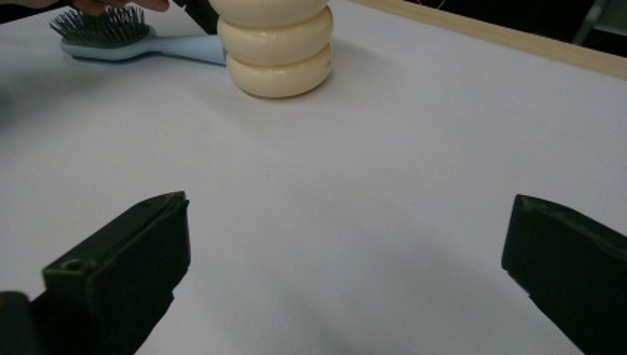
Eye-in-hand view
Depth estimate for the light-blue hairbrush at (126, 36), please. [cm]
35.9 cm.
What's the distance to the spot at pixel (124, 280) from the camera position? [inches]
2.4 in.
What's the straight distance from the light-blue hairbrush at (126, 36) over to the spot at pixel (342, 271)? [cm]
35.7 cm.
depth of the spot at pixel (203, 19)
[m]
0.330 m.
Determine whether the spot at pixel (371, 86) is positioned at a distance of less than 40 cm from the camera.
Yep.
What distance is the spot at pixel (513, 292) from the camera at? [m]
0.169 m.
